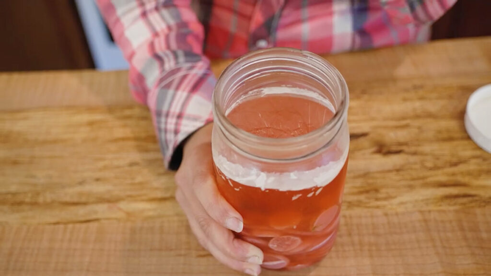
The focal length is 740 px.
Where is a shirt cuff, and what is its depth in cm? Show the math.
Pixel: (181, 107)
Edges: (165, 165), (193, 64)
Size in pixels = sqrt((193 - 165)**2 + (165 - 64)**2) = 105 px
Actual size ~ 9.1 cm
Distance = focal length * actual size / size in pixels = 740 * 9.1 / 105 = 64.1 cm
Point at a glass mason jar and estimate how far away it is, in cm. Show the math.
Pixel: (282, 157)
Edges: (274, 50), (292, 268)
Size in pixels = sqrt((292 - 274)**2 + (268 - 50)**2) = 219 px
Actual size ~ 14.8 cm
Distance = focal length * actual size / size in pixels = 740 * 14.8 / 219 = 50.0 cm
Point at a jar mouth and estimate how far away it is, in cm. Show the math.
Pixel: (266, 60)
Edges: (212, 101), (347, 92)
Size in pixels = sqrt((347 - 212)**2 + (101 - 92)**2) = 135 px
Actual size ~ 8.8 cm
Distance = focal length * actual size / size in pixels = 740 * 8.8 / 135 = 48.2 cm
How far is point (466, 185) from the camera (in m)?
0.602
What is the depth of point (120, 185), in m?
0.626
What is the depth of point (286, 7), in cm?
79.9
